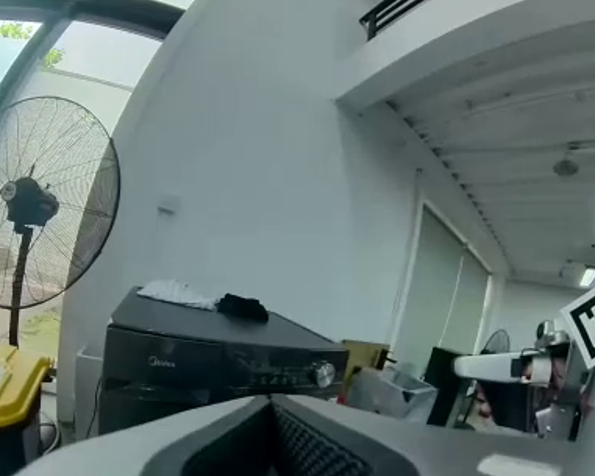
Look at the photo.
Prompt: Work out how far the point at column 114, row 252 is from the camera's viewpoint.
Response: 91.4 centimetres

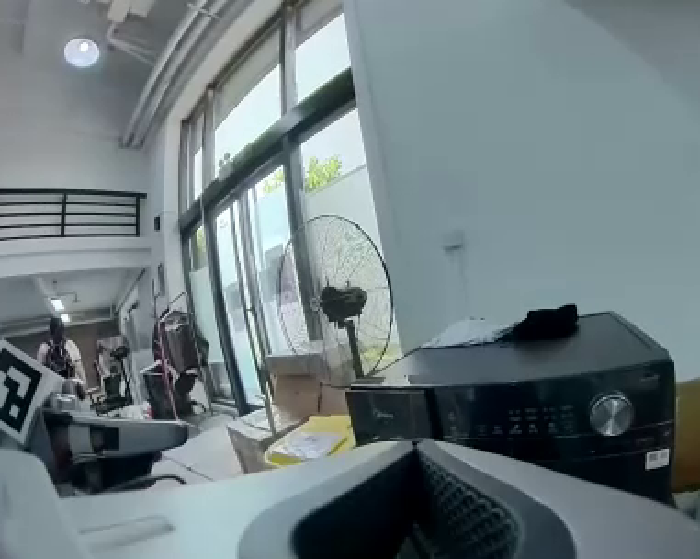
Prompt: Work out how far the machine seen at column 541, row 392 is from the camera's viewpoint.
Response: 31.4 centimetres

